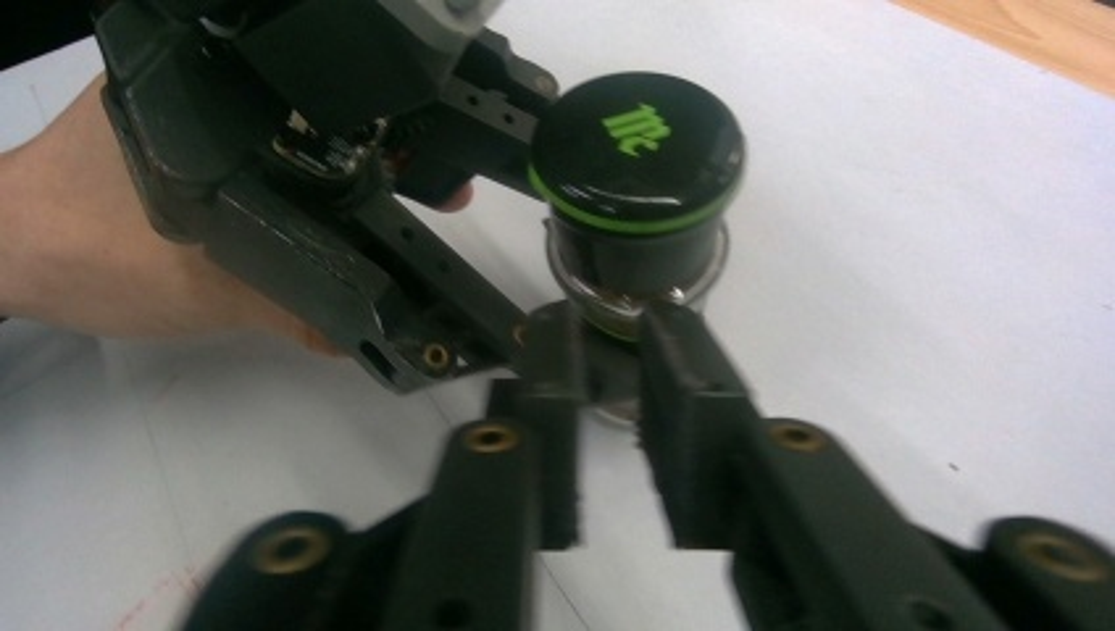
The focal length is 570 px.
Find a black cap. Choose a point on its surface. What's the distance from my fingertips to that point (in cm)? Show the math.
Where the fingertips would meet: pixel (601, 348), depth ~ 11.2 cm
Black cap: pixel (637, 145), depth ~ 10.3 cm
Ahead = object depth - fingertip depth = 10.3 - 11.2 = -0.9 cm
Right of the fingertips ~ 0.6 cm
Down from the fingertips ~ -3.7 cm
Distance = sqrt(ahead**2 + right**2 + down**2) = sqrt((-0.9)**2 + 0.6**2 + (-3.7)**2) = 3.9 cm
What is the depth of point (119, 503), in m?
0.19
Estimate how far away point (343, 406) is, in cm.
20.4
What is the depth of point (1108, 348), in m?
0.18
